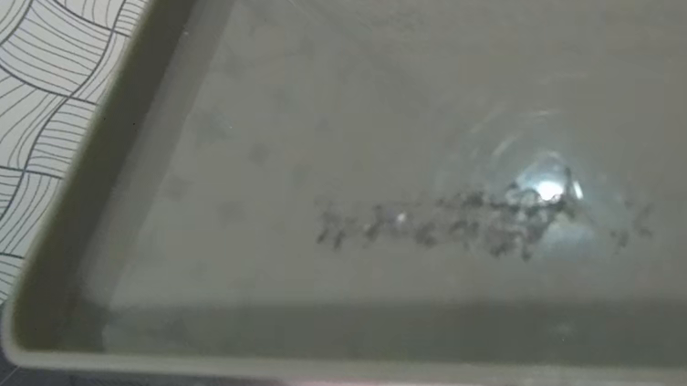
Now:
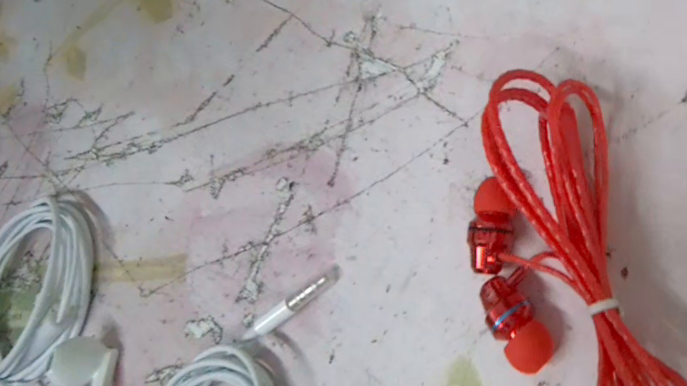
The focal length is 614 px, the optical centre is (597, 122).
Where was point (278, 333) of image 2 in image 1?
out of view
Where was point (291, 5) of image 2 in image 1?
out of view
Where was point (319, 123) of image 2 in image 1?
out of view
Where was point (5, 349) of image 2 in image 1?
out of view
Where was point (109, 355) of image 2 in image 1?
out of view
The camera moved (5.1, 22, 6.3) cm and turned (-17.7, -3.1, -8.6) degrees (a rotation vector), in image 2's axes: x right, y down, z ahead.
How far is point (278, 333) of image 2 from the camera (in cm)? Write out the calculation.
Same point in image 1: out of view, so can't triangulate
Depth by eye ~ 19.0 cm
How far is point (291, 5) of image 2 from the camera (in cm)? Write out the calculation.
Same point in image 1: out of view, so can't triangulate
Depth by eye ~ 22.2 cm
